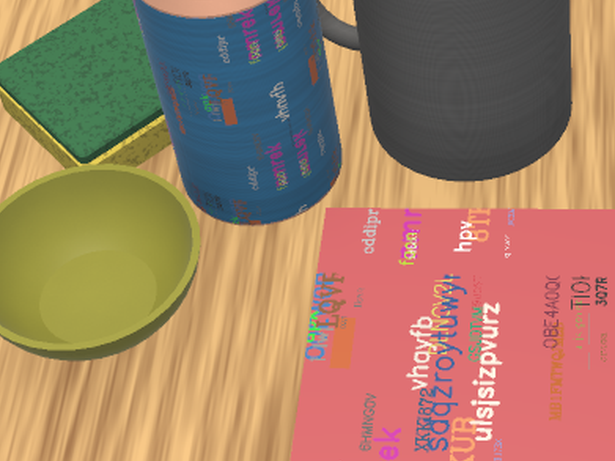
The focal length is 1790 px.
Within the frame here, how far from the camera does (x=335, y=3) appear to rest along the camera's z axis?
791 millimetres

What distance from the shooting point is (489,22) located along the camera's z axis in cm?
65.0

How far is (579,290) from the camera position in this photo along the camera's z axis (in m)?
0.650

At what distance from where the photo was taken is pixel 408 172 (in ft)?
2.368

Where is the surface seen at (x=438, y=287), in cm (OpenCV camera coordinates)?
(4.8, 2.1, 65.9)

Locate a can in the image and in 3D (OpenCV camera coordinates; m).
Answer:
[238,55], at (-0.025, -0.062, 0.637)

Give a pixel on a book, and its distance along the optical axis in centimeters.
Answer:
[603,392], 62.1 centimeters

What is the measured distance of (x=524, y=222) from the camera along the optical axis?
0.674 m

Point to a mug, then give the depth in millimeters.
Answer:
(458, 41), 655 millimeters

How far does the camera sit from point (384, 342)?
647 millimetres

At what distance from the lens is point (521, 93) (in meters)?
0.683

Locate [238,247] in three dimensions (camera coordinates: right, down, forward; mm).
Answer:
(-27, 7, 708)

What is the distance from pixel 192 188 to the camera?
2.328ft

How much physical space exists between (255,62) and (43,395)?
0.150 m
